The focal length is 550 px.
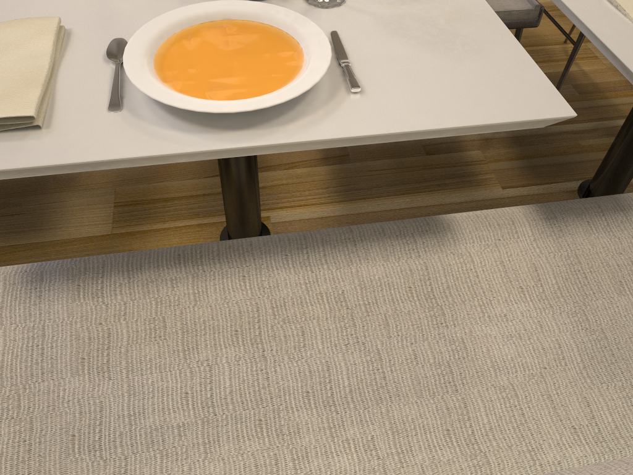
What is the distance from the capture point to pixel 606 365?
2.91 feet

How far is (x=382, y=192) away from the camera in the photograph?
1774 mm

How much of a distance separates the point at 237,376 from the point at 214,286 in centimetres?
15

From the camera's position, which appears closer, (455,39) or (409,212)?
(455,39)

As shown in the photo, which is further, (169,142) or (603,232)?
(603,232)

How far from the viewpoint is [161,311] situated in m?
0.87

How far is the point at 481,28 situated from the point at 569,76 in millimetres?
1493

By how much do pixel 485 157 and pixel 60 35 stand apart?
1421 mm

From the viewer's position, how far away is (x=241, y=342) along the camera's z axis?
860mm

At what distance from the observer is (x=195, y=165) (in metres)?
1.83

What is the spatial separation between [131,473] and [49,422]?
0.14 meters

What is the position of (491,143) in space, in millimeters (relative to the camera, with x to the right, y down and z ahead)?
(623, -252, 1954)

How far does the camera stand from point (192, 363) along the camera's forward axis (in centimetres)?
84

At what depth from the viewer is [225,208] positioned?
1.49 meters

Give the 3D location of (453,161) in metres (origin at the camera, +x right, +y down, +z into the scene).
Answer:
(0.47, -0.18, 1.89)

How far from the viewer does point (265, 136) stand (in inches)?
30.2

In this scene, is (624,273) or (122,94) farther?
(624,273)

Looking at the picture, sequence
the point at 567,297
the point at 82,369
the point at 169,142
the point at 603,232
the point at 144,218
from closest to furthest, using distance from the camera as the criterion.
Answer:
1. the point at 169,142
2. the point at 82,369
3. the point at 567,297
4. the point at 603,232
5. the point at 144,218

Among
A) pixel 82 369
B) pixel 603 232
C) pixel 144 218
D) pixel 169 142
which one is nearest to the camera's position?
pixel 169 142

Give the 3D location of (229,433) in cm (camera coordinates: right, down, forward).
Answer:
(-13, 32, 80)

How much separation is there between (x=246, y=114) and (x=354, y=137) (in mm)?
162

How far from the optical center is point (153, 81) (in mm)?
795

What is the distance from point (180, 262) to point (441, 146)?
1260 mm
